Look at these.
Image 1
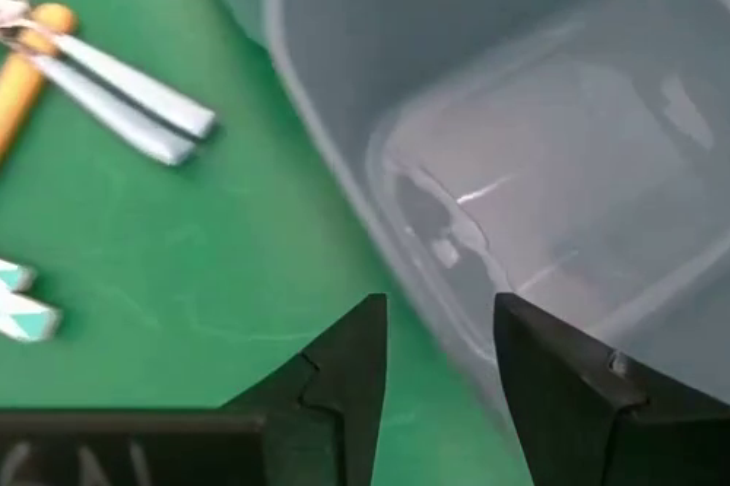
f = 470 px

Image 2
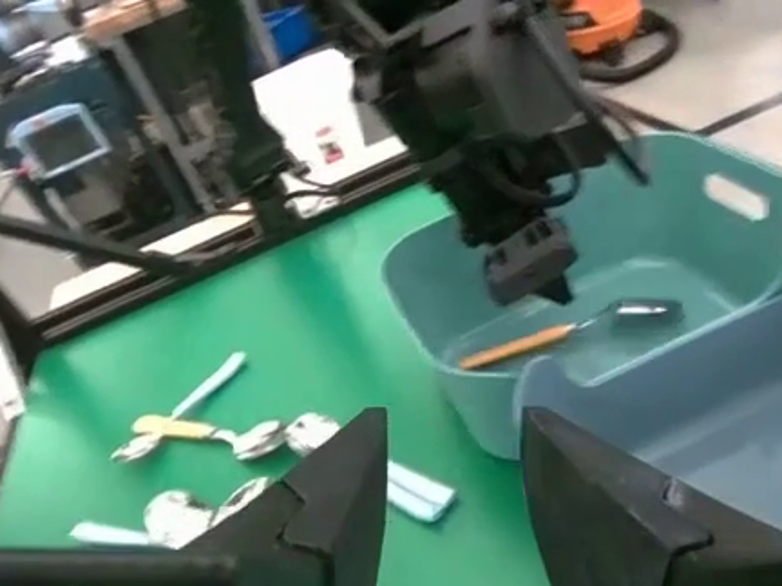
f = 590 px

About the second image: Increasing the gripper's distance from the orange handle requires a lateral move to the left.
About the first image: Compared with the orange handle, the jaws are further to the right in the image.
